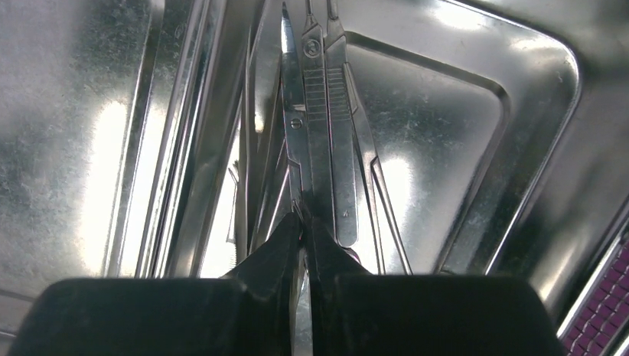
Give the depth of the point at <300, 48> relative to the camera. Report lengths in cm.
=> about 13.5 cm
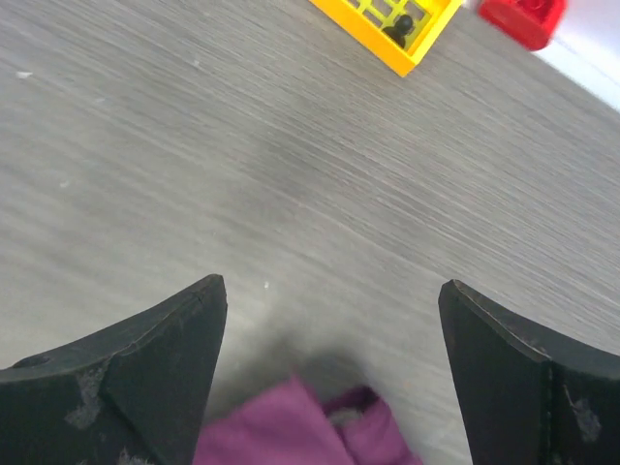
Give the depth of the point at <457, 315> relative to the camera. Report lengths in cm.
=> about 12.5 cm
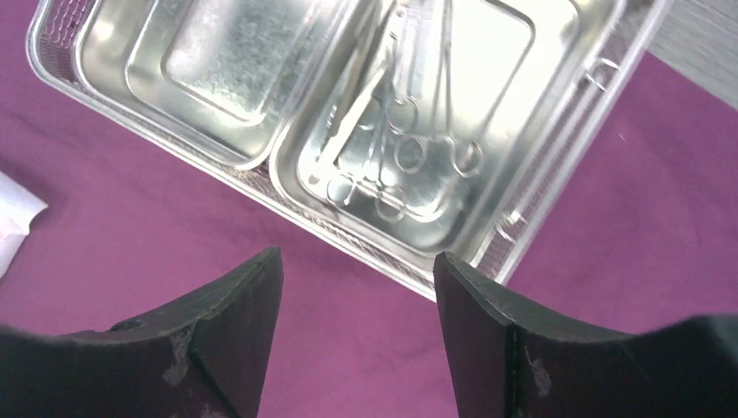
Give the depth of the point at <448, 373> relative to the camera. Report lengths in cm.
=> about 31.4 cm
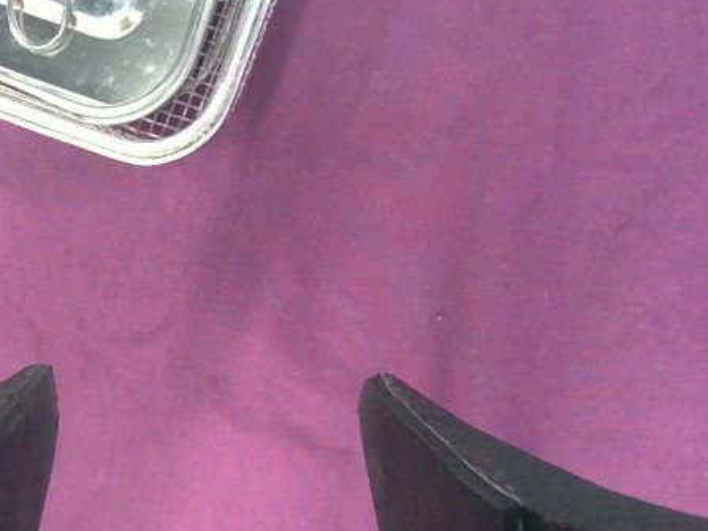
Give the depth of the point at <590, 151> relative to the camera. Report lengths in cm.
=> about 27.5 cm
